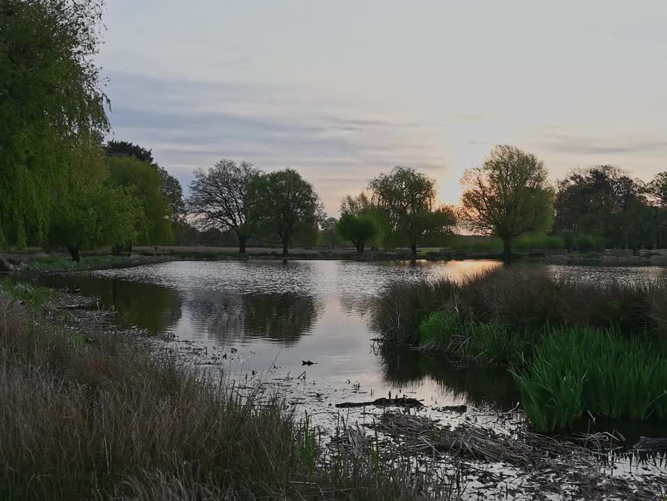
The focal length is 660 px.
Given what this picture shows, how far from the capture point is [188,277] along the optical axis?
47793 millimetres

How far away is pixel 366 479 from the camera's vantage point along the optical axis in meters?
4.95

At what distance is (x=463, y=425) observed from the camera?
9314mm

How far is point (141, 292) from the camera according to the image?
34.5 metres

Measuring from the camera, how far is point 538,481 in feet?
24.9

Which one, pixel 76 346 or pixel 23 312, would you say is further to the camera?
pixel 23 312

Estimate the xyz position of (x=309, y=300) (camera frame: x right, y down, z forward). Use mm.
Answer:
(-1126, 2401, 31414)

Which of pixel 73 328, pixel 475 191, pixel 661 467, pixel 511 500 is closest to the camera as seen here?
pixel 511 500

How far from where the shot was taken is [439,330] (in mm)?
17547

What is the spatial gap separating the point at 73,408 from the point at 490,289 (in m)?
13.8

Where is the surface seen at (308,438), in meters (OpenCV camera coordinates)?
(-0.26, 1.92, 6.78)

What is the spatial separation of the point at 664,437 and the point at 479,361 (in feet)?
21.7

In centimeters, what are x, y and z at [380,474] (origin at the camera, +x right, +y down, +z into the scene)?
(36, 170, 497)

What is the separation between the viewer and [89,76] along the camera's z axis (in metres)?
25.2

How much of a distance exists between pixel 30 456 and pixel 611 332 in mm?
11541

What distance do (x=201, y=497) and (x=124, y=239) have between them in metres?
59.5

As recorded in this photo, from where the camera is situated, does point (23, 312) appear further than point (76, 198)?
No

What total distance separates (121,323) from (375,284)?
21118 mm

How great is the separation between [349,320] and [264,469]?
62.9 ft

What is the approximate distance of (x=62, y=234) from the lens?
54402mm

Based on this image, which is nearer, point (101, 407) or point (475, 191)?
point (101, 407)

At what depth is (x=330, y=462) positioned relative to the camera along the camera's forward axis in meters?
5.65

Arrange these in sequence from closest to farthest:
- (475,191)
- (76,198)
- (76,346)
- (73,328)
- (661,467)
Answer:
1. (661,467)
2. (76,346)
3. (73,328)
4. (76,198)
5. (475,191)
